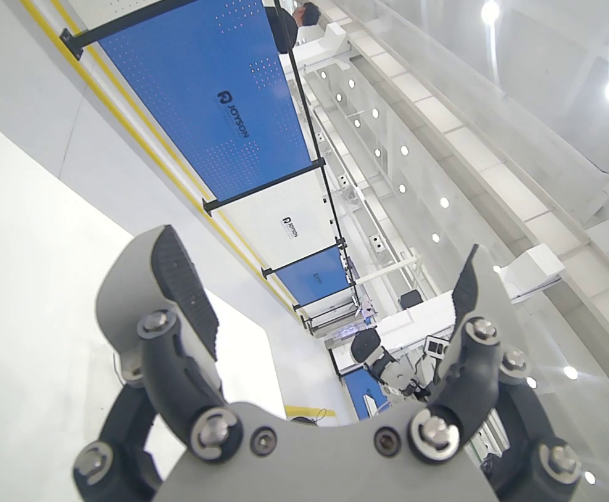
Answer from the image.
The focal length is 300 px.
pixel (158,29) vs pixel (341,180), which is further away
Use a full sentence. Between pixel (341,180) and pixel (158,29), the one that lies farther from the camera is pixel (341,180).
How far is pixel (578,316) away from pixel (341,180)? Use a full sentence. The segment joining pixel (578,316) and pixel (341,180) has a length of 4.67 m.
In this image, is pixel (480,145) over 9 m away from the camera? No
What depth would a depth sensor at the camera report for pixel (414,55)? Use a full sentence. The scene depth at pixel (414,55) is 5.05 m.
Tell me how far into the scene pixel (452,209) sits, measured from the camera. Use a full sentence. Pixel (452,209) appears at a camera distance of 5.36 m.
